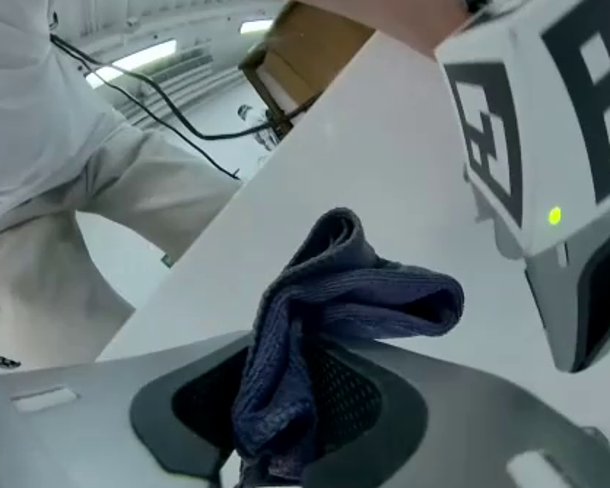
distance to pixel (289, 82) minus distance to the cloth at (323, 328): 22.0 cm.
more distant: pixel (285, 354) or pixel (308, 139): Pixel (308, 139).
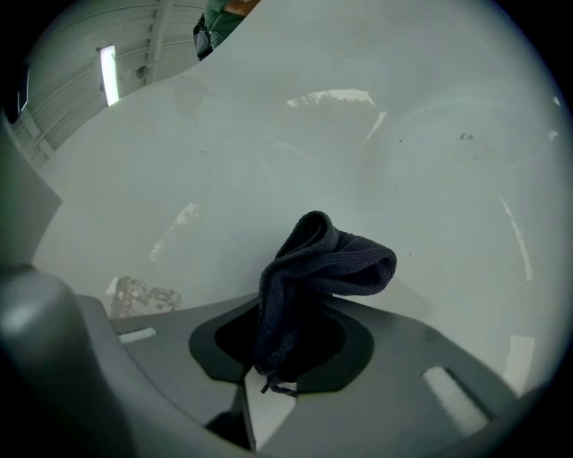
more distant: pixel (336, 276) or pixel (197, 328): Pixel (336, 276).
